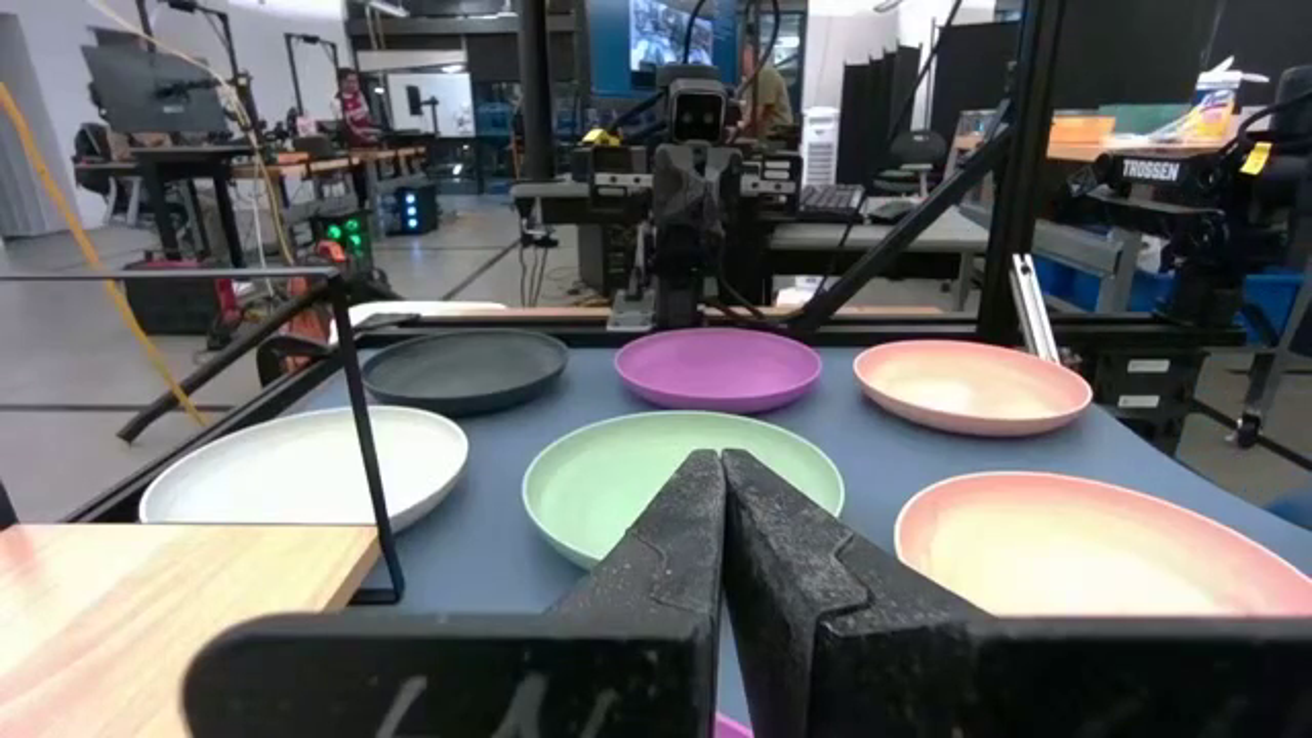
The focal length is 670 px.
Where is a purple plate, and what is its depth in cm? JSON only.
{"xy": [726, 370], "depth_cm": 65.4}
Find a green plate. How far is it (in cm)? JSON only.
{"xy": [595, 480], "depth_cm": 44.6}
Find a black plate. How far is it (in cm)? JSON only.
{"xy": [462, 372], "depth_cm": 64.6}
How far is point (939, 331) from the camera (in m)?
0.758
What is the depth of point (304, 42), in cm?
420.5
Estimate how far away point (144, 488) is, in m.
0.436
